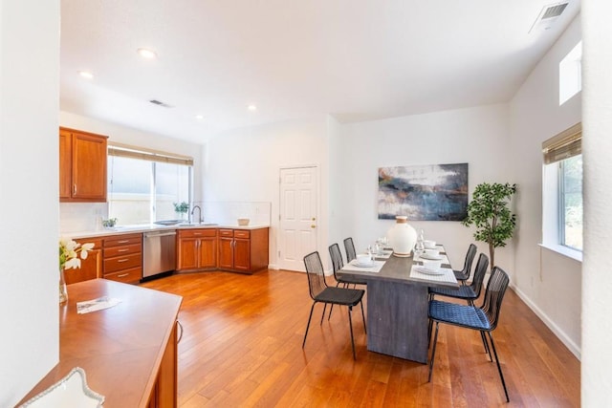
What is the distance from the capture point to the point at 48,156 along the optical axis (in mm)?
818

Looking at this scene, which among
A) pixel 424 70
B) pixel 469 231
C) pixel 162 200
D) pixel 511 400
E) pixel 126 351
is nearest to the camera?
pixel 126 351

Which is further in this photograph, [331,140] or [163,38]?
[331,140]

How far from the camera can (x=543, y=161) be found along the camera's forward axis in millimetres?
3121

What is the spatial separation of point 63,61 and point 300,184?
11.6 ft

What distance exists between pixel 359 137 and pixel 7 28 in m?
5.19

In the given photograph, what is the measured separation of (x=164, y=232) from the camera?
4.85m

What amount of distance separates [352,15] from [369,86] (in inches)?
57.3

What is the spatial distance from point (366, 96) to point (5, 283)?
166 inches

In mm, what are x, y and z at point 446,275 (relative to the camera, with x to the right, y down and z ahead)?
(1096, 561, 2121)

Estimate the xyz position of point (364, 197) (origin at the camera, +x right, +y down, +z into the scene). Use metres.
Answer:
(1.17, -0.13, 5.40)

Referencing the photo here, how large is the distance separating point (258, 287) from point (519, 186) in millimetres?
4148

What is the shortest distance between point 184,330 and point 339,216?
11.0 ft

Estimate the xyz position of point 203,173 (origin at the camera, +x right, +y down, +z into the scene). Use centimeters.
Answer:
(-245, -73, 646)

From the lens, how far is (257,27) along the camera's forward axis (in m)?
2.48

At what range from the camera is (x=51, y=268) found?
847mm

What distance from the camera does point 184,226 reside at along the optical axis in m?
5.14

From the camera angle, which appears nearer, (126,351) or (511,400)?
(126,351)

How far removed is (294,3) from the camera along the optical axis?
220cm

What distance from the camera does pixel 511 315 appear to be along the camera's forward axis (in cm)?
317

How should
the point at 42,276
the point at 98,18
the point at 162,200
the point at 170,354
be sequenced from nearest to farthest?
the point at 42,276, the point at 170,354, the point at 98,18, the point at 162,200

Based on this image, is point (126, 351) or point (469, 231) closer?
point (126, 351)

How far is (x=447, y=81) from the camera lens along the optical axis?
3.61 m
